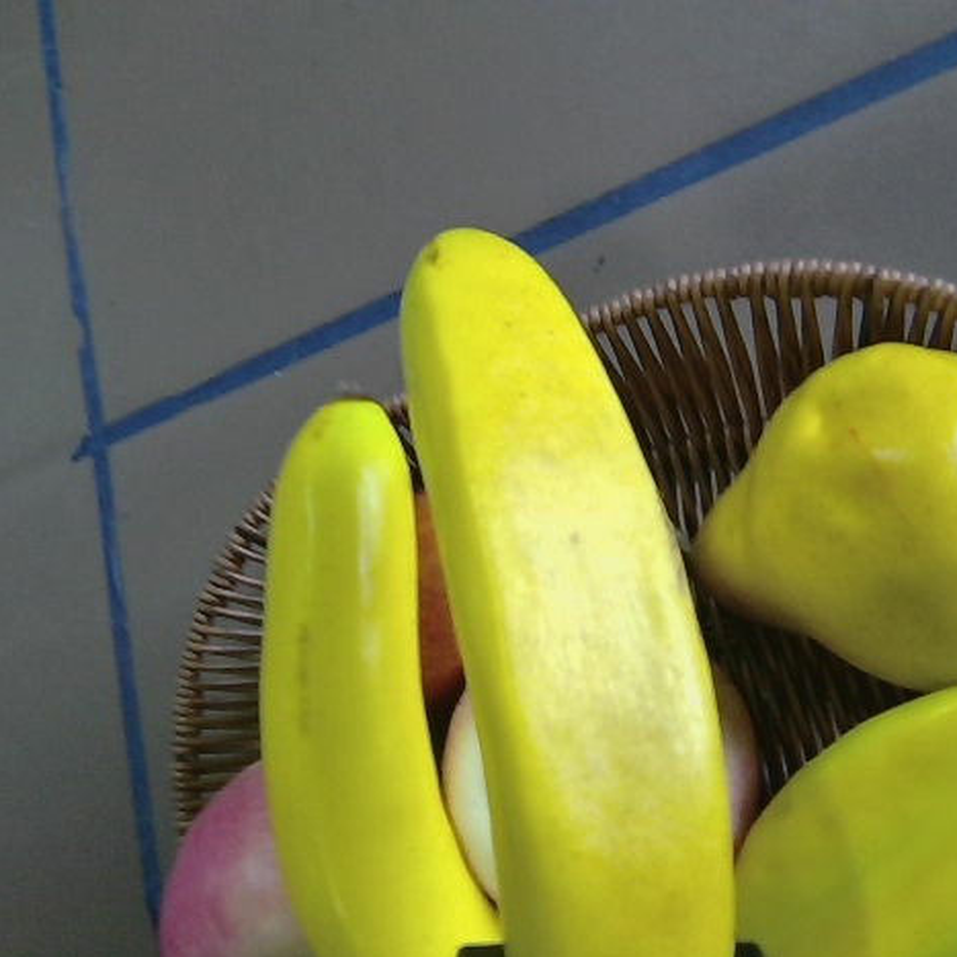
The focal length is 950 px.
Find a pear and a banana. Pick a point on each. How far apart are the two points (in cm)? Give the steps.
Pear: pixel (892, 523), depth ≈ 18.8 cm
Banana: pixel (568, 589), depth ≈ 11.9 cm
Difference across the image ≈ 6.8 cm
Depth difference = 18.8 − 11.9 = 6.9 cm
Straight-line distance = √(difference across the image² + depth difference²) = √(6.8² + 6.9²) = 9.7 cm
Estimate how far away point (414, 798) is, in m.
0.224
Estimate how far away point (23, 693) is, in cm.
42.6
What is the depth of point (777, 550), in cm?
20.7
